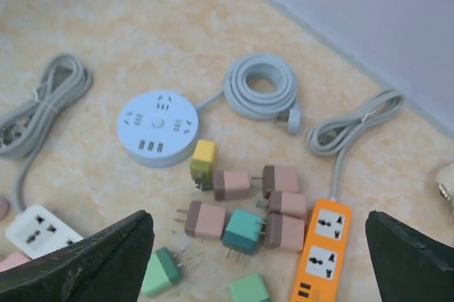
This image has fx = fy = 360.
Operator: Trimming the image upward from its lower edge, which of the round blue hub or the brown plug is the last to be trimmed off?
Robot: The round blue hub
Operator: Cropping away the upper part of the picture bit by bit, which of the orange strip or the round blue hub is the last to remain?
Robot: The orange strip
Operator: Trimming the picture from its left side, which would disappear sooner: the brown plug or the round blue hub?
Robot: The round blue hub
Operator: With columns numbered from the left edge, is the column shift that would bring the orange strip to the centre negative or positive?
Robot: Negative
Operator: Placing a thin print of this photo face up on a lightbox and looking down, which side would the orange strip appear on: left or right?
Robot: Right
